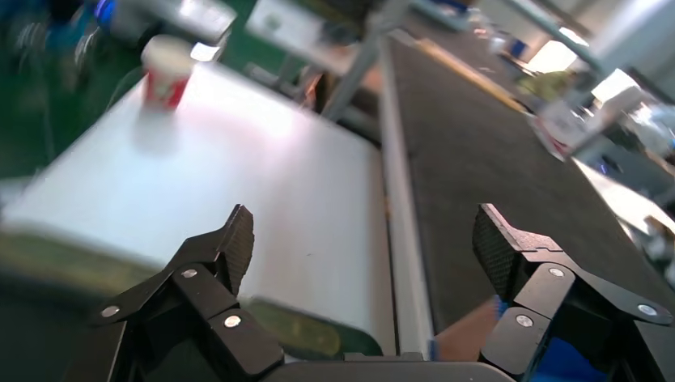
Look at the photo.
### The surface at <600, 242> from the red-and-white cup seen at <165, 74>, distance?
~87.1 centimeters

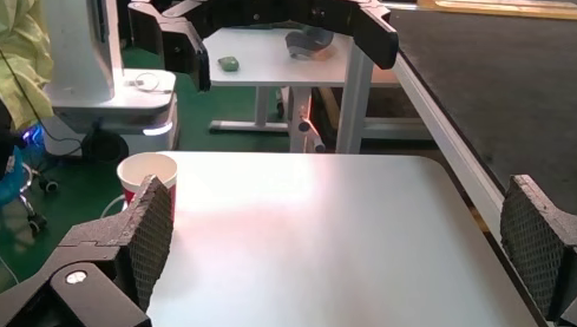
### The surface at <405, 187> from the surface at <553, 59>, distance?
~32.8 centimeters

